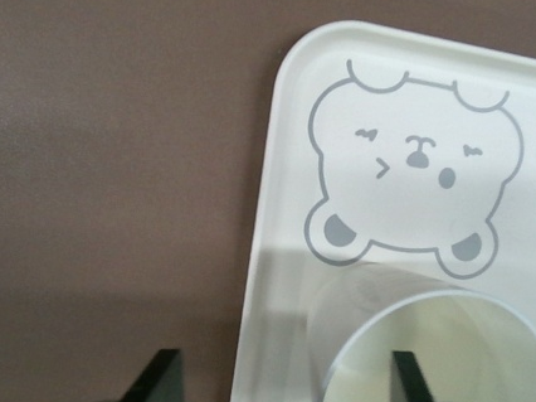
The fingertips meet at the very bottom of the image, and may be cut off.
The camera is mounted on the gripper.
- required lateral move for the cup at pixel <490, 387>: Right
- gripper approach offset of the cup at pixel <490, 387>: 2.2 cm
